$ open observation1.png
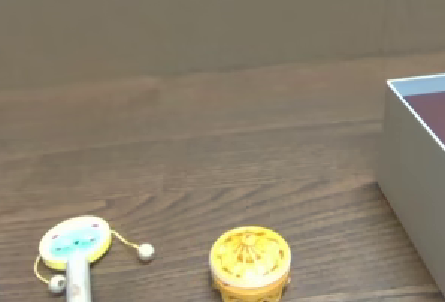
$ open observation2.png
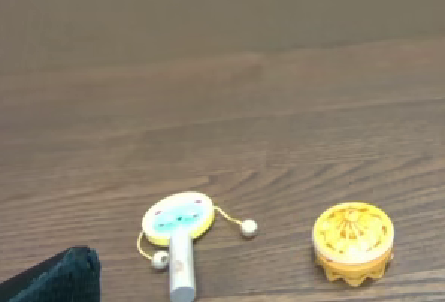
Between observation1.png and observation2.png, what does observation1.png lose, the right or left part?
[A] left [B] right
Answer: [A] left
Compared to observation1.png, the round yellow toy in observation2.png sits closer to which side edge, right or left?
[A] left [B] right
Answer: [B] right
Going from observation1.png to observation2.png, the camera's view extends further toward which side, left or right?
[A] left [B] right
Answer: [A] left
